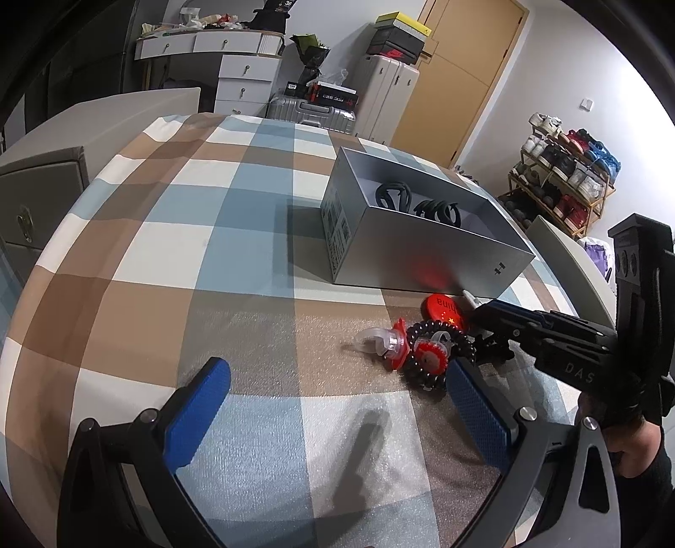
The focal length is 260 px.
Not the pixel distance, the real one: how far is pixel (493,127) from pixel (247,334)?
Answer:
The direct distance between pixel (493,127) and pixel (247,334) works out to 257.7 centimeters.
Is the camera closer to pixel (452,470) than to pixel (171,468)?
Answer:
No.
Give the depth of pixel (247,334) relative to the camera.
Answer:
From the lens, pixel (247,334) is about 13.4 centimeters away.
Is it pixel (493,127) or pixel (162,404) that's farther from the camera?
Answer:
Between pixel (162,404) and pixel (493,127), the one that lies farther from the camera is pixel (493,127).
